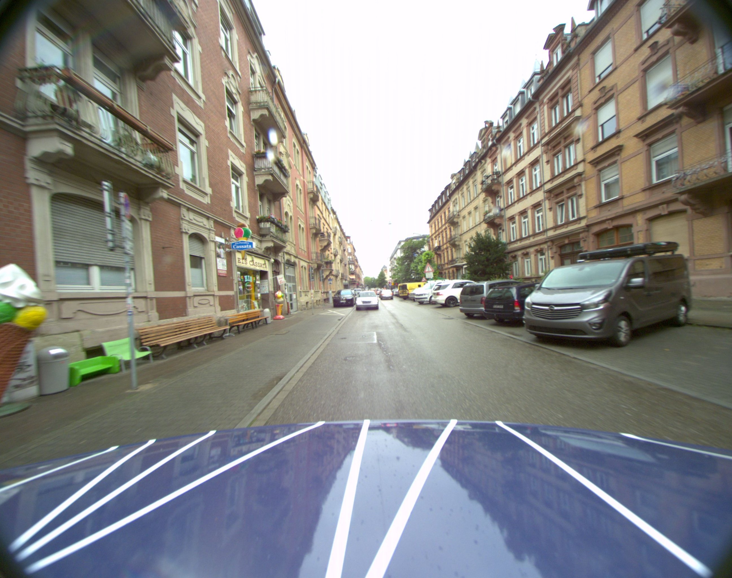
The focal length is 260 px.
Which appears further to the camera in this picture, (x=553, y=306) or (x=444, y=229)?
(x=444, y=229)

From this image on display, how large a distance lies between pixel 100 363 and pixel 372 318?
10.9m

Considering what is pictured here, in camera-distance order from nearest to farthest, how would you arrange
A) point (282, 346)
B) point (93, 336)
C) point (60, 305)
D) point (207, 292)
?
1. point (60, 305)
2. point (93, 336)
3. point (282, 346)
4. point (207, 292)

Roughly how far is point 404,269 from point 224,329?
5162 centimetres

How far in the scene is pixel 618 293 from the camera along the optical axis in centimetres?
551

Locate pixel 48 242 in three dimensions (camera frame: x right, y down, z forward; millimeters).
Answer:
(-5946, -929, 4794)

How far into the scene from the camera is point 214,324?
30.0 feet

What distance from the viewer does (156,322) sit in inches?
270

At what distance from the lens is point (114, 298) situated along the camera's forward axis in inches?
237

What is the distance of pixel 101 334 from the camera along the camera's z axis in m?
5.41

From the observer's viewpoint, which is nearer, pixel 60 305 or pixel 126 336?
pixel 60 305

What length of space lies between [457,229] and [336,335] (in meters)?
37.1

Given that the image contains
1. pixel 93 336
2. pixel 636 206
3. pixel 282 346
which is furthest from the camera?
pixel 636 206

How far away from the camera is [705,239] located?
427 inches

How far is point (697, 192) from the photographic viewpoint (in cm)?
1054

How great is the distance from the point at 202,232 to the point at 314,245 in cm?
1800

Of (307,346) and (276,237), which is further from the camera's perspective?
(276,237)

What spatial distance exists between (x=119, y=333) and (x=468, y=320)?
12.1 meters

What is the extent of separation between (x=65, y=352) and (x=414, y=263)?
5069cm

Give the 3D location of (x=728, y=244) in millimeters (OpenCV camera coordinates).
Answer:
(14293, -1871, 10169)

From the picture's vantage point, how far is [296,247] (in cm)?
2070

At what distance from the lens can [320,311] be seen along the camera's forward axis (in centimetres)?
2015

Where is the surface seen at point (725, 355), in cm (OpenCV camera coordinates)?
(680, 121, 488)
